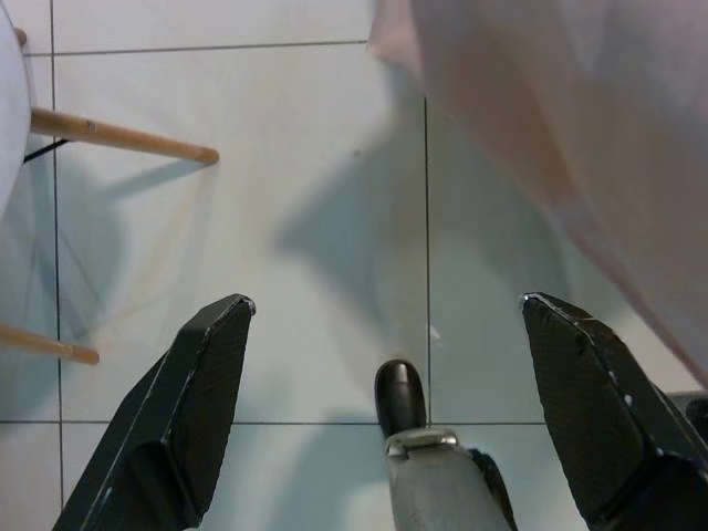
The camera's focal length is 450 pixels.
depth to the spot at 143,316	69 cm
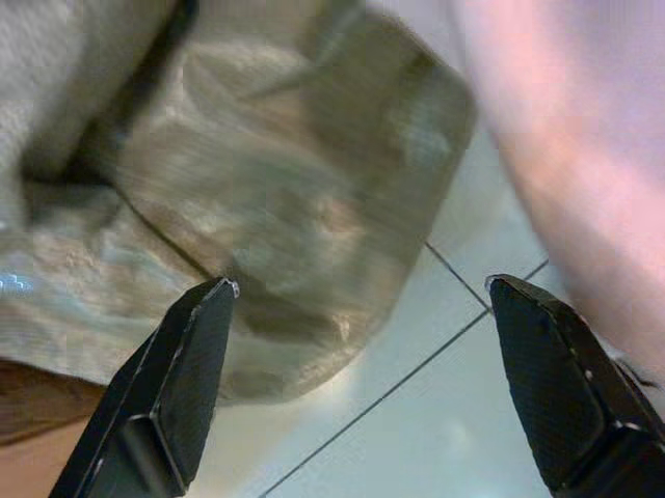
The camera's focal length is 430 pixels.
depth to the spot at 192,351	8 cm
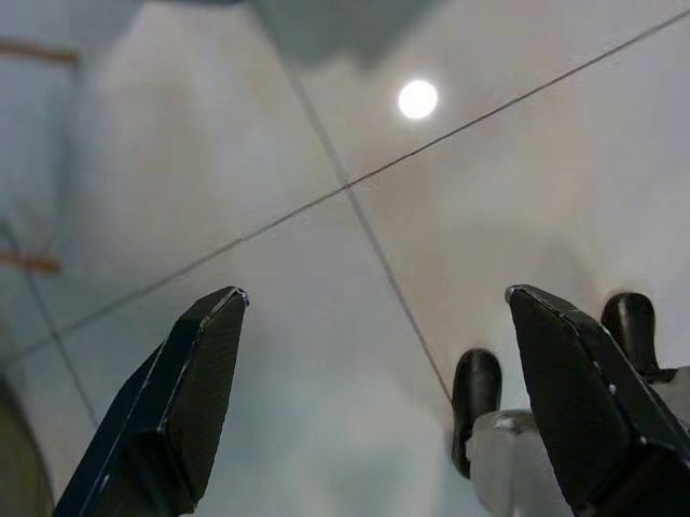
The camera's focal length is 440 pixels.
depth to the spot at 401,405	64 cm
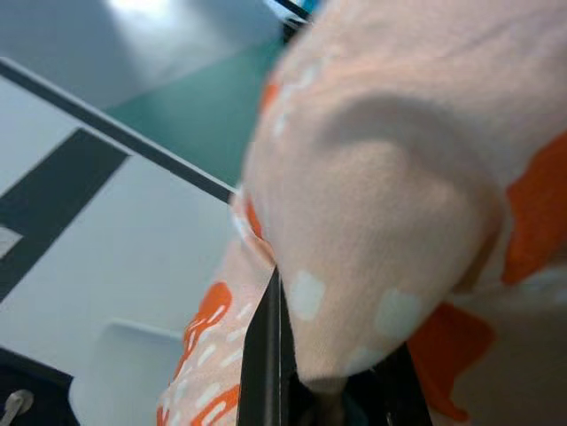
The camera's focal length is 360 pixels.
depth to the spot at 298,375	6 cm
